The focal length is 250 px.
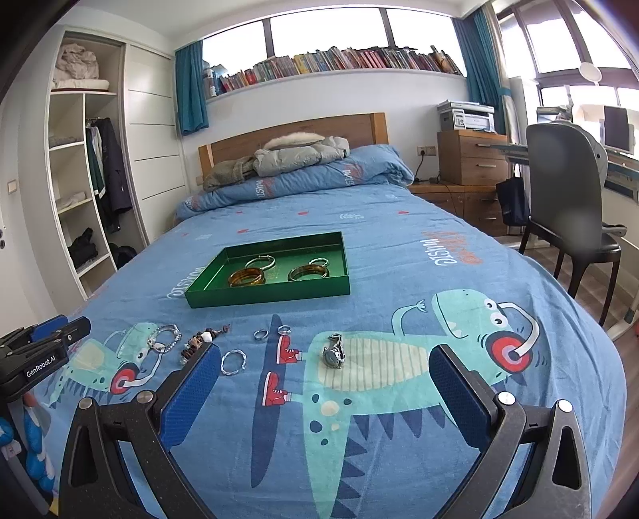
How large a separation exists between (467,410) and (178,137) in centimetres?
250.8

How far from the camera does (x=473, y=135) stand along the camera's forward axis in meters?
1.354

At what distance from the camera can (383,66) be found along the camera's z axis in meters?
1.467

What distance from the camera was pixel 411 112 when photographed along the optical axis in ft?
5.390

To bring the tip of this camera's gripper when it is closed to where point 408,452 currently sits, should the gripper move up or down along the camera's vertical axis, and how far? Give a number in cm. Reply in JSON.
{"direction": "down", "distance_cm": 12.6}

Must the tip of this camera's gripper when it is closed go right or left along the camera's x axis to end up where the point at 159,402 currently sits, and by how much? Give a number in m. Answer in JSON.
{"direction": "left", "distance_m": 0.056}

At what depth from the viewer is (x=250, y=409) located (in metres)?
0.229

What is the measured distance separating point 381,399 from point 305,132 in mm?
1750

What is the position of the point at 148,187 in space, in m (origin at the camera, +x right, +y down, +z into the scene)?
(-1.311, -0.630, 1.397)

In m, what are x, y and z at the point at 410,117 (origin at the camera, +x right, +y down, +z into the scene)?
(0.705, -1.288, 1.666)

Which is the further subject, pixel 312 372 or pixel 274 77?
pixel 274 77

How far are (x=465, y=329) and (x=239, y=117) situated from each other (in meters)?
2.165

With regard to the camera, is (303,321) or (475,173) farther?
(475,173)

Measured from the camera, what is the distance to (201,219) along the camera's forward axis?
1.280 m

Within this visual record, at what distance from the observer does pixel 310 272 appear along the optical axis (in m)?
0.476

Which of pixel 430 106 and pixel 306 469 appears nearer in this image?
pixel 306 469

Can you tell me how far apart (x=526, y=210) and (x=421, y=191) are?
81.9 centimetres

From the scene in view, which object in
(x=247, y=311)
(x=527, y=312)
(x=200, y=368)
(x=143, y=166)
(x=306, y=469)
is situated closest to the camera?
(x=200, y=368)

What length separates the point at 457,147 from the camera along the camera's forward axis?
1457 mm

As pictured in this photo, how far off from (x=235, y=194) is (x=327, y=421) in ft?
4.925

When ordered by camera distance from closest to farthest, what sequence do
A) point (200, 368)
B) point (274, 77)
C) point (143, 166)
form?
point (200, 368) → point (143, 166) → point (274, 77)

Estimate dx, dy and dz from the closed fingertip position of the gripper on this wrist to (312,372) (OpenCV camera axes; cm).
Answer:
(-1.7, 8.0, 14.2)

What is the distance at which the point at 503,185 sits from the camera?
52.79 inches

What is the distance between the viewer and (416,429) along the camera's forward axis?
0.187 meters

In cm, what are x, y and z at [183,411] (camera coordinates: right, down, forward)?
(-5.1, 5.0, 6.8)

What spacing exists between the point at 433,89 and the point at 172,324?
2.348 m

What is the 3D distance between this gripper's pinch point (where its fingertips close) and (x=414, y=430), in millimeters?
150
